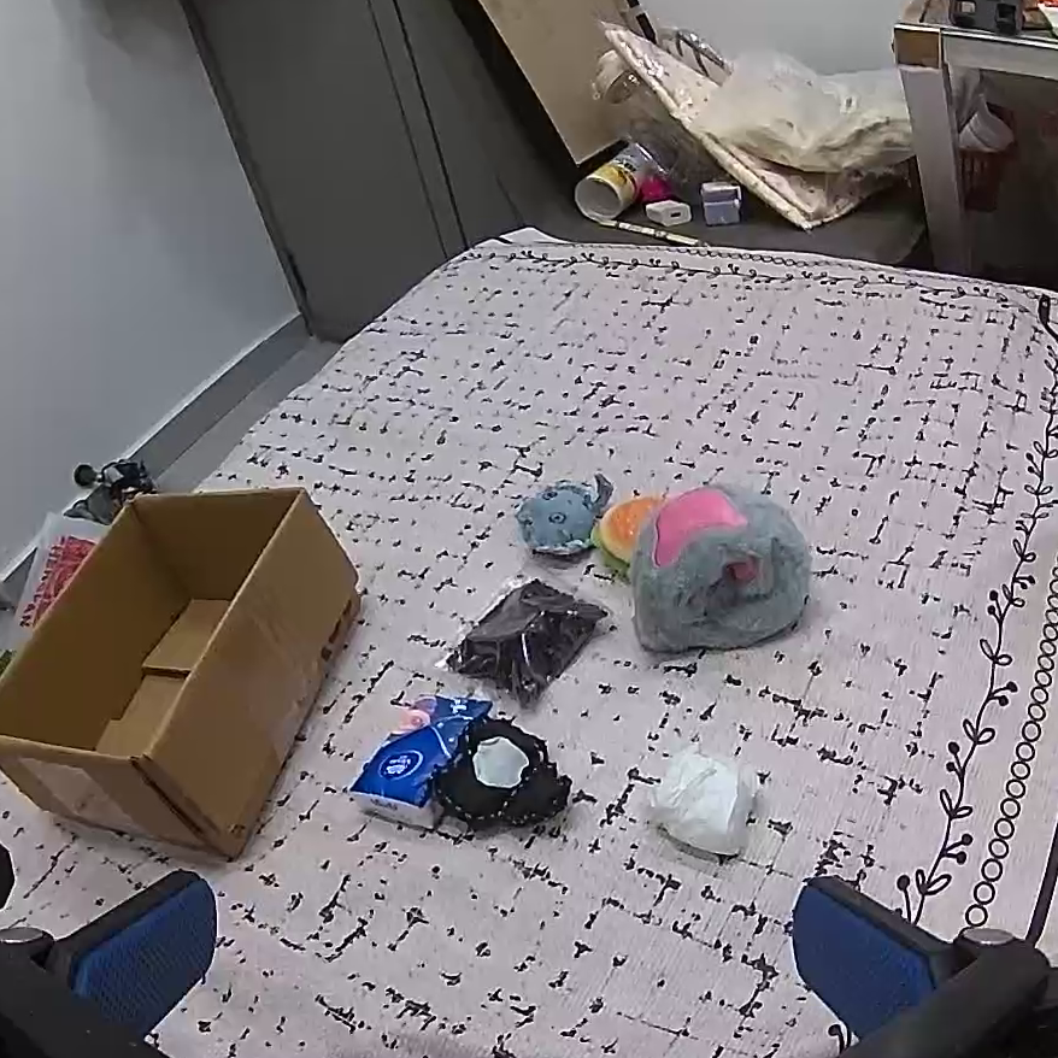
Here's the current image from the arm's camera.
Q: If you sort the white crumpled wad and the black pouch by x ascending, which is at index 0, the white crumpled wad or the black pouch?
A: The black pouch.
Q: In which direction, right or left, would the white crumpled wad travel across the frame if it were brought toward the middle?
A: Left.
